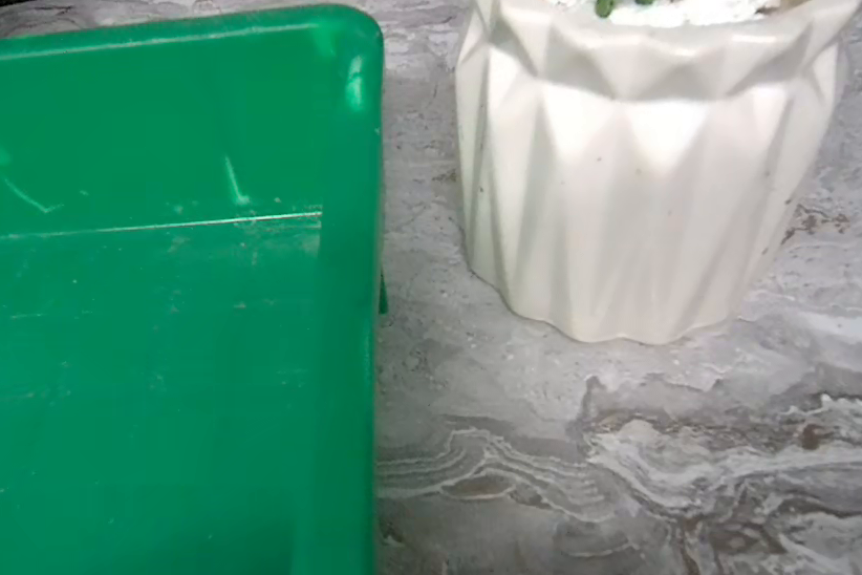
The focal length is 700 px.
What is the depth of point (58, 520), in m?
0.172
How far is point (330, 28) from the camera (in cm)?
18.7
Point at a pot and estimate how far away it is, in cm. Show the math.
Pixel: (634, 137)
Edge pixels: (457, 103), (830, 115)
Size in the image = sqrt((830 - 457)^2 + (115 - 103)^2) = 373 px
True size: about 8.2 cm
Depth = focal length * true size / size in the image = 700 * 8.2 / 373 = 15.4 cm
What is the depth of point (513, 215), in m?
0.178
